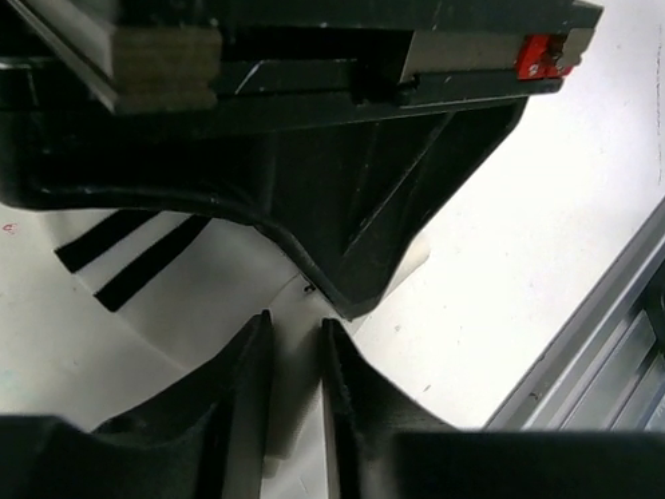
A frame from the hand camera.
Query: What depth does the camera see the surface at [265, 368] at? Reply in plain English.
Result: About 124 mm.
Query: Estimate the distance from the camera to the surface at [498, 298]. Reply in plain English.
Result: Depth: 227 mm.
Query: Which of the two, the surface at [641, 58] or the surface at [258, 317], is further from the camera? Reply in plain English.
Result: It's the surface at [641, 58].
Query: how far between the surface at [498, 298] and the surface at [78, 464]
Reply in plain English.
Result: Just about 212 mm.
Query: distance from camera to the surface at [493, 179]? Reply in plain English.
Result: 231 mm, roughly.
